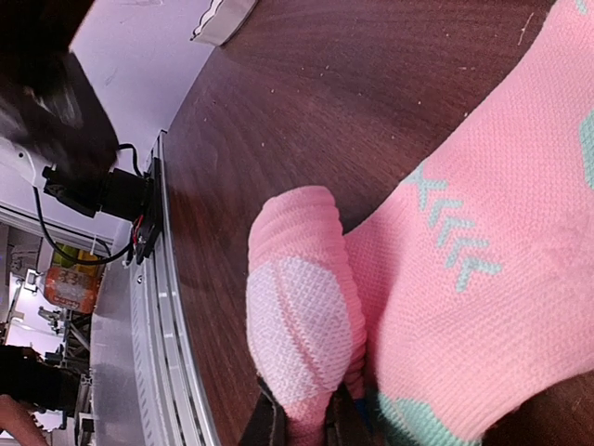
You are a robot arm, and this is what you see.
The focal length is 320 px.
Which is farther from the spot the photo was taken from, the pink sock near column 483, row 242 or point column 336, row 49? Point column 336, row 49.
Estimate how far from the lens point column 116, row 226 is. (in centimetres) 61.0 centimeters.
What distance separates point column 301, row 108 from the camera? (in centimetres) 16.2 centimeters.
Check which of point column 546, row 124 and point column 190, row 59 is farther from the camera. Point column 190, row 59.
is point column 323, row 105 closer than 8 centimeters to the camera No.
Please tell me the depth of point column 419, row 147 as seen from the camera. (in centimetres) 9.6 centimeters.
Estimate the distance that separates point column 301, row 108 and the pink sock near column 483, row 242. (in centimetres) 12.2 centimeters.
